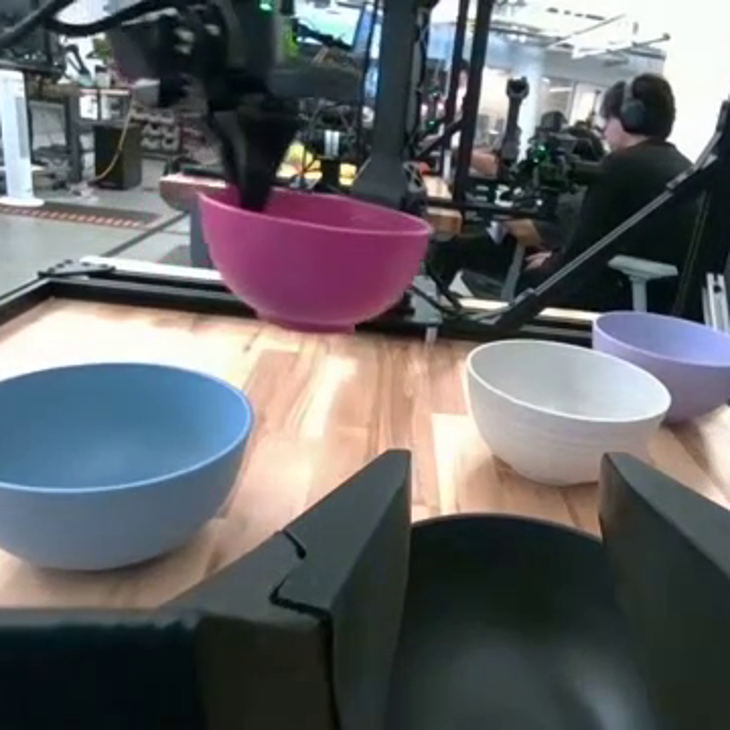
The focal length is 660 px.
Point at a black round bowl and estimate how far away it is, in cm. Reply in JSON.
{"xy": [514, 662], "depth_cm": 29.7}
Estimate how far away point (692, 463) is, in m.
0.552
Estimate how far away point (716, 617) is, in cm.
7.0
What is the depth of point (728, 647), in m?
0.067
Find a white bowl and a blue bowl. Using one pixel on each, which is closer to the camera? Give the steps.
White bowl: pixel (544, 376), depth ≈ 55.5 cm
Blue bowl: pixel (90, 453), depth ≈ 39.0 cm
Comparison: 39.0 < 55.5
Closer to the camera: blue bowl
